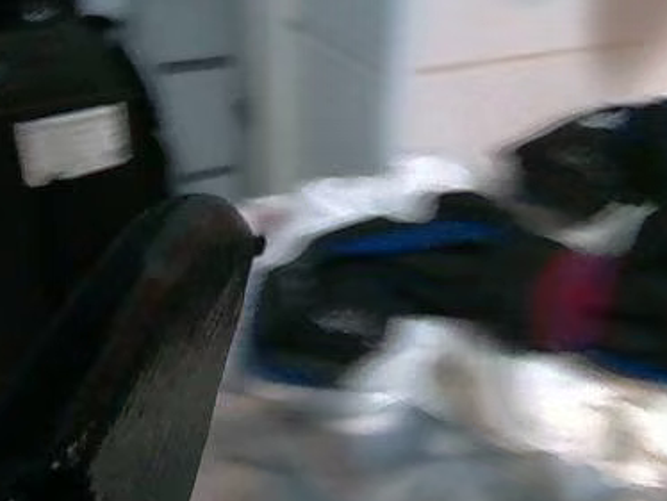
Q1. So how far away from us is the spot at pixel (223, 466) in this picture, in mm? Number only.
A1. 267

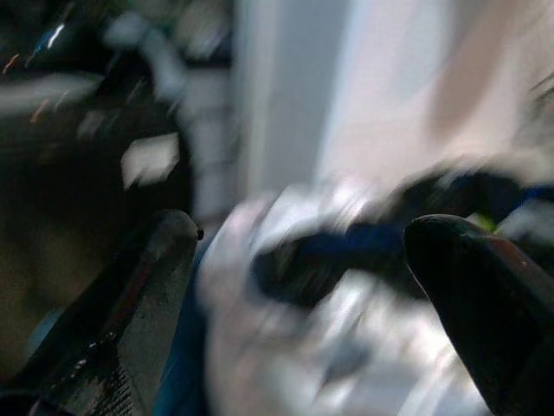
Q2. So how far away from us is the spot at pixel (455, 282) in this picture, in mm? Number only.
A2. 80

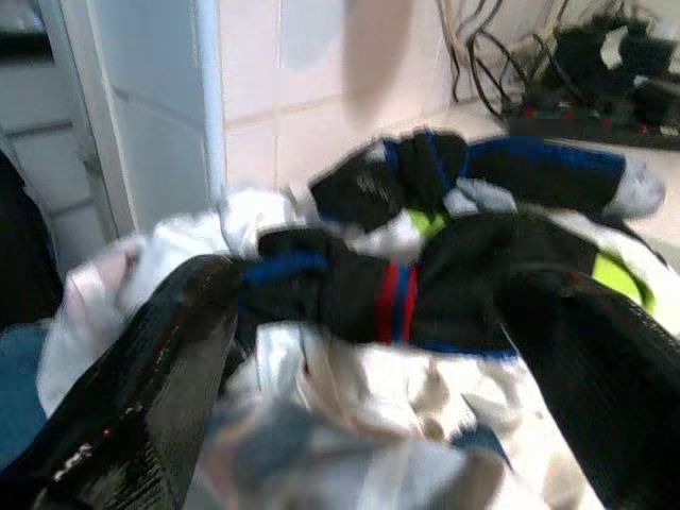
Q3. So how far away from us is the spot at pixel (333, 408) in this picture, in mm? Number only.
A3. 197

